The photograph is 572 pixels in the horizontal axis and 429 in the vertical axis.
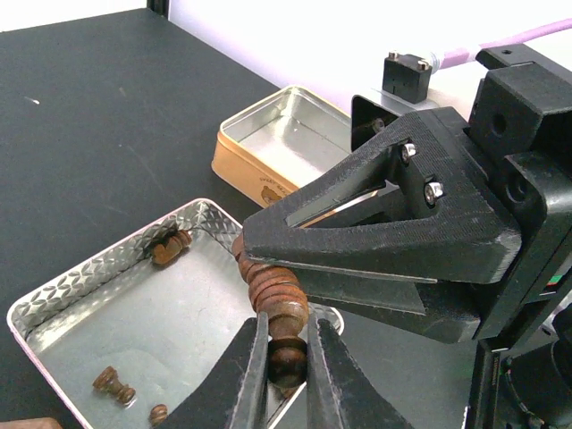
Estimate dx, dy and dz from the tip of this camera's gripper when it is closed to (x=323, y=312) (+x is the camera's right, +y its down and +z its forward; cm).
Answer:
(3.0, 4.8, 20.0)

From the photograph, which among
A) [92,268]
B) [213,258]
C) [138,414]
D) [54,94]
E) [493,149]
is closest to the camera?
[493,149]

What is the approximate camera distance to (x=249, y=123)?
45.2 cm

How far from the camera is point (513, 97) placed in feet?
0.313

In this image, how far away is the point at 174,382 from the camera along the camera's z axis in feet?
0.847

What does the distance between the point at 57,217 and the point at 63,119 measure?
0.145m

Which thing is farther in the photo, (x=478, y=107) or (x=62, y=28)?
(x=62, y=28)

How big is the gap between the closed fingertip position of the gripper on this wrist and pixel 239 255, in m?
0.040

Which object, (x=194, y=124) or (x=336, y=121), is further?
(x=336, y=121)

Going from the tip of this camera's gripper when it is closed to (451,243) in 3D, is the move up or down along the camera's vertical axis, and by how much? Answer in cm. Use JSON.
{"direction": "up", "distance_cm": 2.6}

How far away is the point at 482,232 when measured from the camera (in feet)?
0.291

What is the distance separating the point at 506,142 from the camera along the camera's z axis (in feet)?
0.330

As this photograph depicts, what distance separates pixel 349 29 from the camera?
523 millimetres

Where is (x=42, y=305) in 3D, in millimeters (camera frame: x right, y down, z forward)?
(-169, 61, 239)

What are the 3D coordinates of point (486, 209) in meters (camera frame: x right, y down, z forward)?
(0.053, -0.002, 0.092)

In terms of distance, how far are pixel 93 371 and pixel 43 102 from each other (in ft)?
1.068

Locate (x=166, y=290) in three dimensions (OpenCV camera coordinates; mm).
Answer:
(-105, 63, 303)

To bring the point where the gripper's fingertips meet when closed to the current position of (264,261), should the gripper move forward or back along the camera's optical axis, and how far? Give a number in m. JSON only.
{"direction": "forward", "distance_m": 0.017}

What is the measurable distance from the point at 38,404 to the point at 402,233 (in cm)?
26.3

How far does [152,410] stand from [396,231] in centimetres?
22.2

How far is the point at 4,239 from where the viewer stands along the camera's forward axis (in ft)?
0.950

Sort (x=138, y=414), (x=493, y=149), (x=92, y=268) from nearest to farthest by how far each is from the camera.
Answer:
(x=493, y=149) → (x=138, y=414) → (x=92, y=268)

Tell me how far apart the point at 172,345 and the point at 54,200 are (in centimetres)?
18.1

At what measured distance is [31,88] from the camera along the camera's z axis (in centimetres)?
41.3

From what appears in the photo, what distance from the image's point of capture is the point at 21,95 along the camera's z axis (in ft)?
1.318

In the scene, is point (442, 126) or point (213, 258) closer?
point (442, 126)

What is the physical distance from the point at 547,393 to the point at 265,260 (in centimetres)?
33.1
